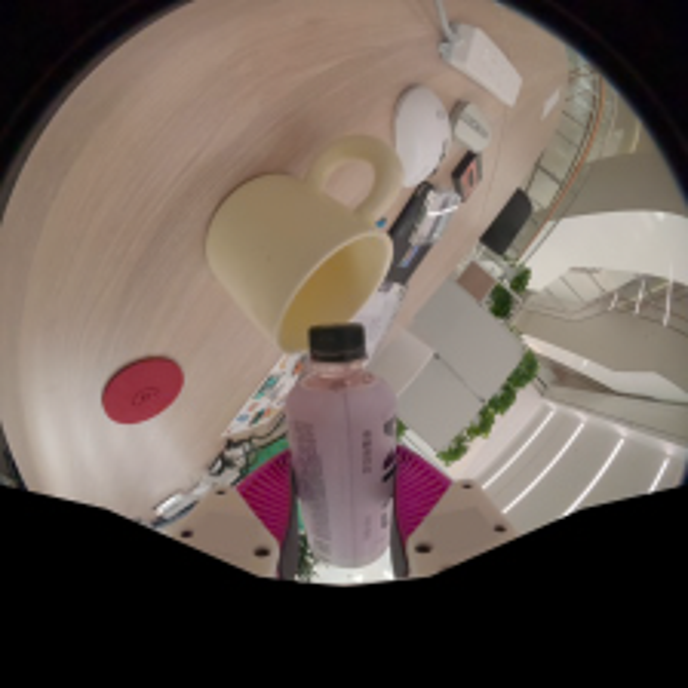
Question: Okay, the cream-coloured cup at pixel 299,256 versus the red round disc at pixel 139,391: which one's closer to the camera?
Answer: the cream-coloured cup

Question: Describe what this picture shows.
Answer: A gripper with magenta pads holds a capped bottle near a cream mug on a wooden surface, with a bright indoor space and green plants in the background.

Question: Range to the table at pixel 124,277? I need it in centimeters.
Answer: approx. 11.3 centimeters

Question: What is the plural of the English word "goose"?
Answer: The plural of "goose" is "geese".

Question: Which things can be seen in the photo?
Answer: A mug, a bottle, a red disc, a power strip, green plants, gripper fingers and a wooden surface are in view.

Question: What's the distance to the surface at 416,127 from the camera position? I need it in centimeters.
Answer: approx. 16.9 centimeters

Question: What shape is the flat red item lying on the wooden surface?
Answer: It is round, like a disc.

